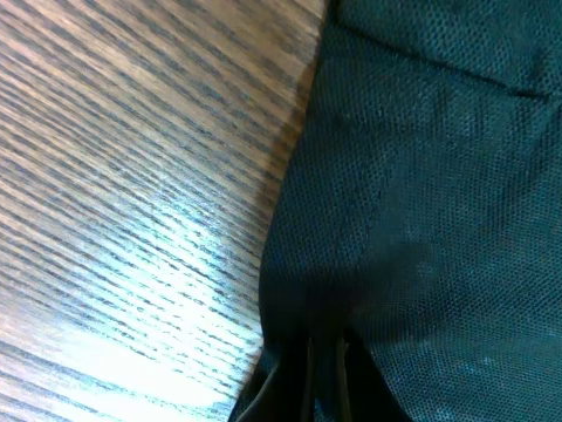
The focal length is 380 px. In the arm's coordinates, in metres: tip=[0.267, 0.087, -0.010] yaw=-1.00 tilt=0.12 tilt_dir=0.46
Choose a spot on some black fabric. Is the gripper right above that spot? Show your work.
Black fabric: at (484, 230)
Where the gripper would land: (321, 334)
Gap right in the image ≈ 0.039 m
Gap up in the image ≈ 0.029 m
Image right, in the arm's axes = (cos(yaw), sin(yaw)) = (cos(-1.00), sin(-1.00)) = (0.540, -0.841)
Image up, in the arm's axes = (-sin(yaw), cos(yaw)) = (0.841, 0.540)
Move = gap right · image right + gap up · image up = 0.039 · (0.540, -0.841) + 0.029 · (0.841, 0.540) = (0.045, -0.017) m
Goal = tip + move = (0.267, 0.087) + (0.045, -0.017) = (0.312, 0.070) m
Distance to move = √(0.045² + (-0.017)²) = 0.048 m
Lined up (within 0.02 m)? 0.048 ≥ 0.02, so no
